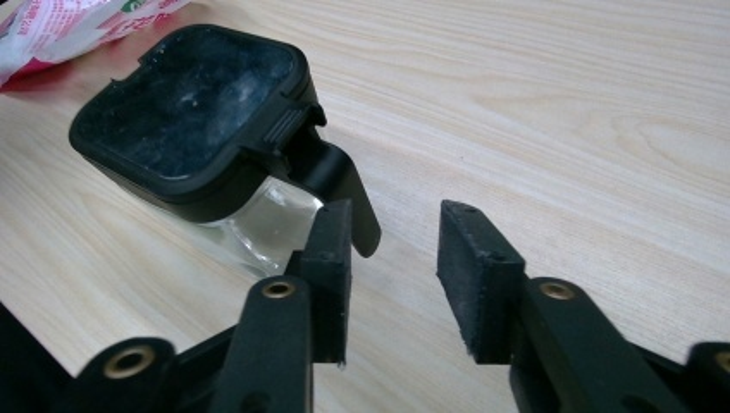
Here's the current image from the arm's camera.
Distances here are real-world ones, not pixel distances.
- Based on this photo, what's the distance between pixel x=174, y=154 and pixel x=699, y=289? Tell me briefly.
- Looks like 0.212m.
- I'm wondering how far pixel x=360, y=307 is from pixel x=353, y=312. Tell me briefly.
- Close to 0.004m.
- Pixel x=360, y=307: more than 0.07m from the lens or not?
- yes
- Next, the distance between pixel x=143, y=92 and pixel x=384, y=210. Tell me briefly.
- Around 0.119m, point to point.
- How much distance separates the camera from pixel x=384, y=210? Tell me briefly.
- Somewhere near 0.198m.
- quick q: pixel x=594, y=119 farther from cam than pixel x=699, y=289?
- yes
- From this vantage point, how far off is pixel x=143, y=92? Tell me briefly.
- Maybe 0.136m.
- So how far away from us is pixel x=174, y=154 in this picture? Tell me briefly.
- Maybe 0.118m.
